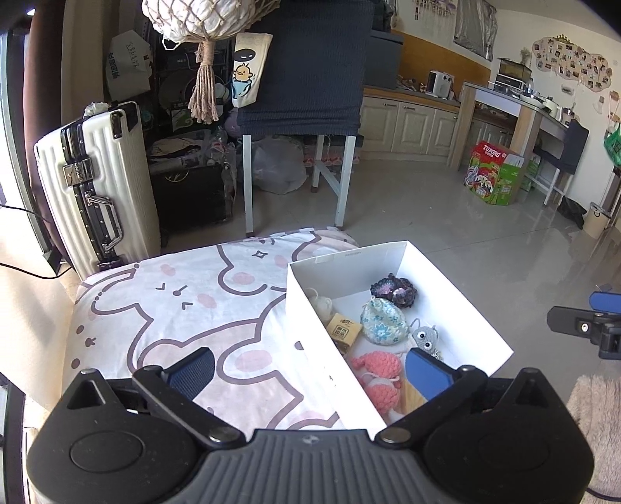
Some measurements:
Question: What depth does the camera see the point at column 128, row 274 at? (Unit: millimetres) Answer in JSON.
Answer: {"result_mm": 583}

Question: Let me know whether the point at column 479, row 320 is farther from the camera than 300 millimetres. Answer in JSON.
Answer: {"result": true}

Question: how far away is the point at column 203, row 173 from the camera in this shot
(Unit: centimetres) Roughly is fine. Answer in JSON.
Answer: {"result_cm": 92}

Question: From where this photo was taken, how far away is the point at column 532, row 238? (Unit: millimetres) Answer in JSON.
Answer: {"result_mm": 1298}

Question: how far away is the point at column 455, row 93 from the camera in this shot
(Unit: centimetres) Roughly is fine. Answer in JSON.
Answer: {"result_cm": 193}

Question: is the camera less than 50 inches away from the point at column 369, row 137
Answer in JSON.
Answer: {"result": false}

